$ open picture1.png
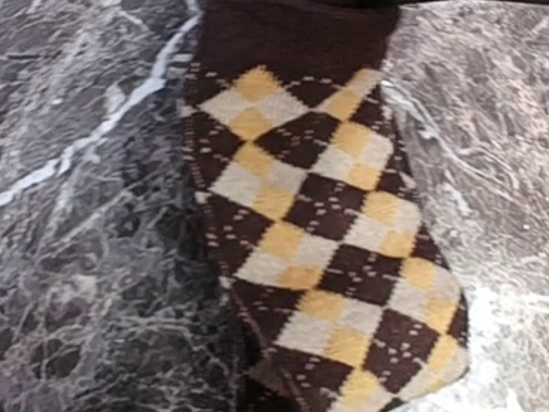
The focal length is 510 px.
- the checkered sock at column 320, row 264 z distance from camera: 16.6 cm
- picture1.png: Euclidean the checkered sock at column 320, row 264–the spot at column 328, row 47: 7.0 cm
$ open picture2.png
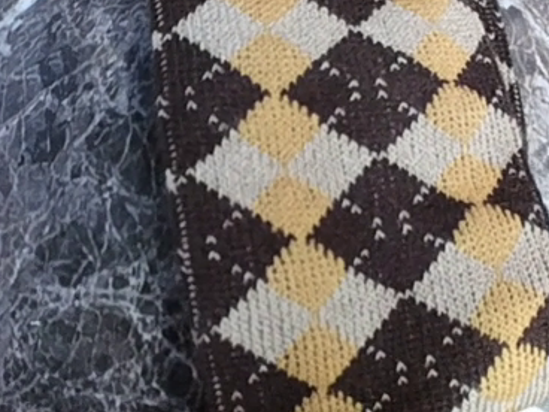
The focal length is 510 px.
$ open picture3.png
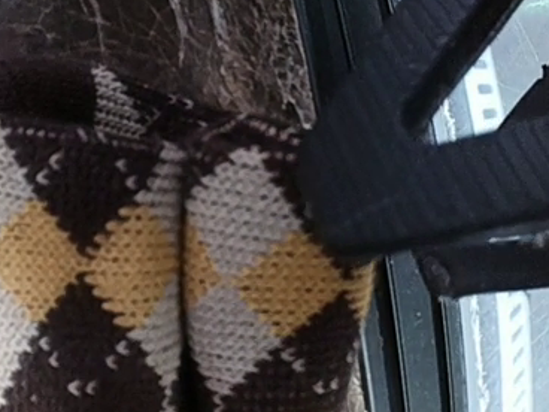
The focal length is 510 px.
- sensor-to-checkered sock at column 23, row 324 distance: 5.6 cm
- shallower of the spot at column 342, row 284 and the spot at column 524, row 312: the spot at column 342, row 284
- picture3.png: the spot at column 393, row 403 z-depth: 14.5 cm
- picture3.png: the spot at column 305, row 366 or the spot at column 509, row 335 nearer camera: the spot at column 305, row 366
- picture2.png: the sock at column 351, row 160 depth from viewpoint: 10.4 cm
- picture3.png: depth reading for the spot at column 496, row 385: 19.1 cm
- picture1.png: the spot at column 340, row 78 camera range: 16.8 cm
